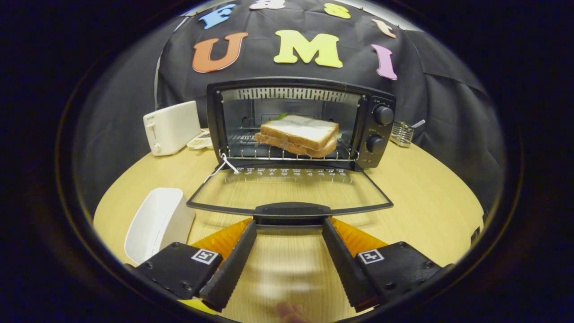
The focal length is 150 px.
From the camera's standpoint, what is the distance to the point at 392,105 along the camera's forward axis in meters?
0.195

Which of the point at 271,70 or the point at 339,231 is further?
the point at 271,70

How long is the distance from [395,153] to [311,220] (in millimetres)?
435

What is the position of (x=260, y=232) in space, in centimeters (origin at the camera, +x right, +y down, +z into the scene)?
(-3.6, 8.8, 15.6)

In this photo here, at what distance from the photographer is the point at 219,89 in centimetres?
18.3

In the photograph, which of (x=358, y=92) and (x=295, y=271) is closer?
(x=295, y=271)

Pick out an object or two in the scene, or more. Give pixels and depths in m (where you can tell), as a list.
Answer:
- sandwich (298, 134): 0.207 m
- door handle (291, 210)

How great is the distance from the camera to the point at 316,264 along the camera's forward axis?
0.118 m

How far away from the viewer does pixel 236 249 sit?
0.087 meters

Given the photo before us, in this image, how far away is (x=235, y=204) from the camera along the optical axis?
0.639 feet

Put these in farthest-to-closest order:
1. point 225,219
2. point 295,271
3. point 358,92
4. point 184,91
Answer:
point 184,91 → point 358,92 → point 225,219 → point 295,271

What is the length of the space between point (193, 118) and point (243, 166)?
33.7 centimetres

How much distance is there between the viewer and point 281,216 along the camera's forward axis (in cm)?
14.0

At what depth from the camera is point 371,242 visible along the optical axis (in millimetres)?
85

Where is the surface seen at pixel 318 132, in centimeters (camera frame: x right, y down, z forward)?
(4.3, -6.1, 21.6)

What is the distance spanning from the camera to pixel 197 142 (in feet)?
1.265

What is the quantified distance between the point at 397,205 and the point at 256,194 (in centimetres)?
24.8

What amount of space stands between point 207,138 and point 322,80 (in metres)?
0.386
